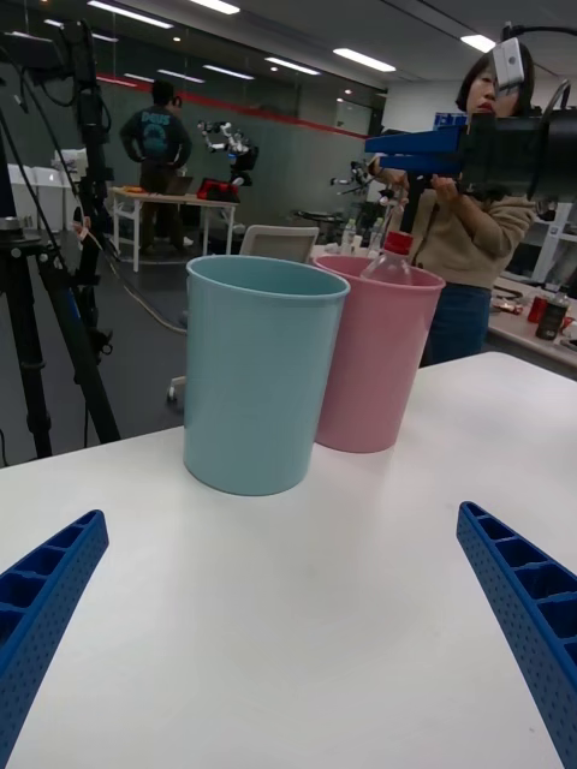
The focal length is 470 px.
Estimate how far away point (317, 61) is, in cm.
528.4
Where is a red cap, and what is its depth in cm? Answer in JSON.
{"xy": [396, 244], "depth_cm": 51.6}
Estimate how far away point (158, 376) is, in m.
2.604
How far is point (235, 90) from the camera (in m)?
5.229
